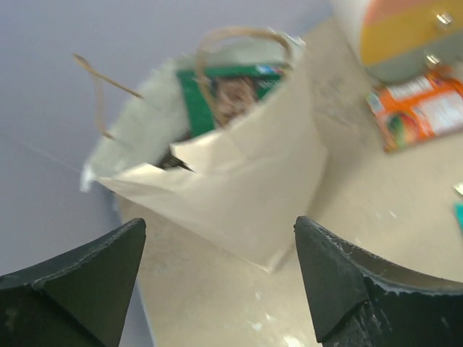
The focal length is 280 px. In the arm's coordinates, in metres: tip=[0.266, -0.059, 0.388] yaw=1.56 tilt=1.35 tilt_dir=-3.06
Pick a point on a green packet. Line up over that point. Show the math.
Green packet: at (239, 86)
Spot straight below the gripper: (319, 292)
Gap right in the picture ≈ -0.040 m
Gap up in the picture ≈ 0.245 m
Picture right, in the arm's axes = (cos(yaw), sin(yaw)) = (cos(1.56), sin(1.56)) = (0.011, 1.000)
Picture up, in the arm's axes = (-sin(yaw), cos(yaw)) = (-1.000, 0.011)
Move = gap right · picture right + gap up · picture up = -0.040 · (0.011, 1.000) + 0.245 · (-1.000, 0.011) = (-0.245, -0.037) m
Goal = tip + move = (0.266, -0.059) + (-0.245, -0.037) = (0.021, -0.096) m
Distance to move = √((-0.245)² + (-0.037)²) = 0.248 m
Lined up to begin with (within 0.02 m)? 0.248 ≥ 0.02, so no
